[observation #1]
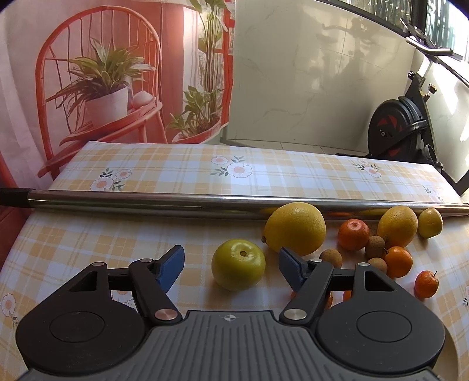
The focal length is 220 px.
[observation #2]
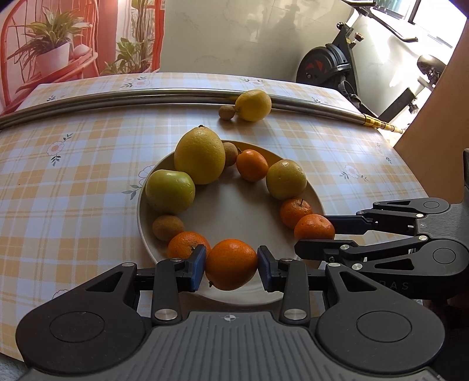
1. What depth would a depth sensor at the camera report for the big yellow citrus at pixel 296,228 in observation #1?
19.5cm.
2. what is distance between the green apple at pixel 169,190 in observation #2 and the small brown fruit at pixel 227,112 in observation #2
20.0cm.
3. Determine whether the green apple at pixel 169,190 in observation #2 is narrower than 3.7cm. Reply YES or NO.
NO.
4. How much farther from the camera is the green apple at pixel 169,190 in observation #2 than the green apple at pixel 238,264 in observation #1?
2.9cm.
